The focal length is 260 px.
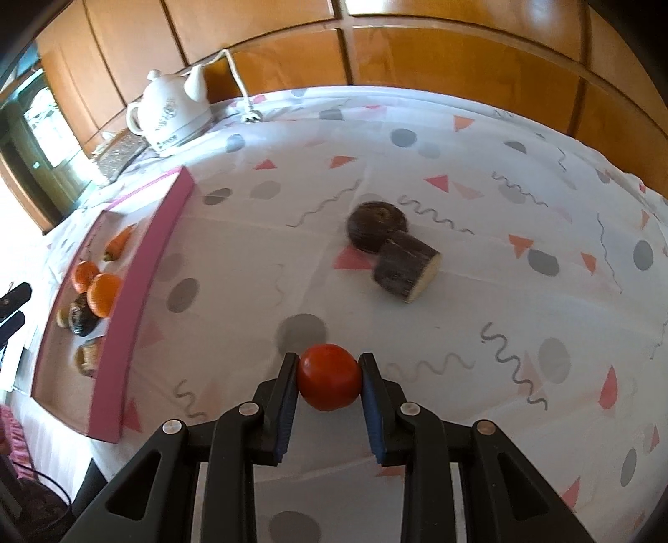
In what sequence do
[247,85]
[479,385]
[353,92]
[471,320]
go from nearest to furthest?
[479,385] → [471,320] → [353,92] → [247,85]

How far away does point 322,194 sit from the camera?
0.218 metres

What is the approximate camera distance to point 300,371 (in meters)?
0.107

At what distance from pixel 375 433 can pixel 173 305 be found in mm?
172

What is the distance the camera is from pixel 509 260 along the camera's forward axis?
15.5 cm

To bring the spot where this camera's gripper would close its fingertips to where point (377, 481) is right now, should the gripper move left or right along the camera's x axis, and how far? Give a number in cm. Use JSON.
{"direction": "right", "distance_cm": 2.3}

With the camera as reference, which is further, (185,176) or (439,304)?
(185,176)

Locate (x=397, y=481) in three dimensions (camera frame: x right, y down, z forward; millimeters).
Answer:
(34, 93, 97)

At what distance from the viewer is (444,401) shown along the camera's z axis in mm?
117

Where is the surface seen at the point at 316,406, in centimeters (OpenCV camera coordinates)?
(-0.5, 5.0, 10.5)

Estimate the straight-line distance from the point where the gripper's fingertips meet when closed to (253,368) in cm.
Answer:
4.7

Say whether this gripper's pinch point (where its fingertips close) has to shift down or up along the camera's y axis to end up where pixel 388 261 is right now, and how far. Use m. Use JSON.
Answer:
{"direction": "up", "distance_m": 0.053}

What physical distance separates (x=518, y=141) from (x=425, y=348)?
0.275 metres

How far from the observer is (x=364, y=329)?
0.481 ft

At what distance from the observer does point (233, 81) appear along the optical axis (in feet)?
1.240

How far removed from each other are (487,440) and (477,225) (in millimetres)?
171

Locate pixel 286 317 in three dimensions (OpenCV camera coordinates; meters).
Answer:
(-0.026, 0.016, 0.156)

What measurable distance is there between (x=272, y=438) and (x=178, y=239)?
217 mm

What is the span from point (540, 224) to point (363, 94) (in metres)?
0.323

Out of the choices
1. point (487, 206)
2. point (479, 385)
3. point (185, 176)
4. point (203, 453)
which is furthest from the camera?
point (185, 176)

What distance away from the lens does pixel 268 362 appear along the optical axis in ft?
0.464

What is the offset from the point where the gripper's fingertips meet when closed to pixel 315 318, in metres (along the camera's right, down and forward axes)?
(-0.009, -0.021, 0.025)

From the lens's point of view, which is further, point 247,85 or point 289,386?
point 247,85

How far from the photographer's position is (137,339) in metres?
0.162

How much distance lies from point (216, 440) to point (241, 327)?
0.101m

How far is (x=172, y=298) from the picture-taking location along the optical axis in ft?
0.584
